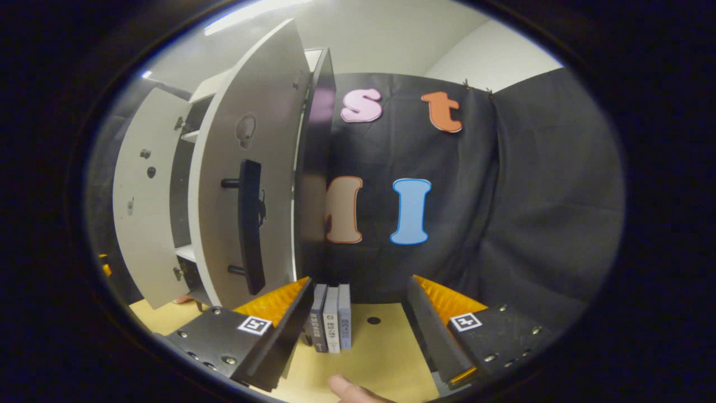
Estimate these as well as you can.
**Question:** Point (x=309, y=267) — depth in meters?
**Answer:** 0.387 m

**Question:** Compare point (x=276, y=93) with point (x=423, y=318): which one is closer to the camera?
**Answer:** Point (x=423, y=318)

**Question:** Which lies at a shorter distance from the camera: point (x=360, y=118) or point (x=301, y=191)?
**Answer:** Point (x=301, y=191)

**Question:** Depth of point (x=415, y=253) from the viewer in meters?
**Answer:** 0.694 m

**Question:** Tell me the distance from the camera to point (x=327, y=134). Use meters.
**Answer:** 0.542 m

**Question:** What is the distance between point (x=327, y=134) and point (x=276, y=93), measured point to point in meters?
**Answer:** 0.346 m

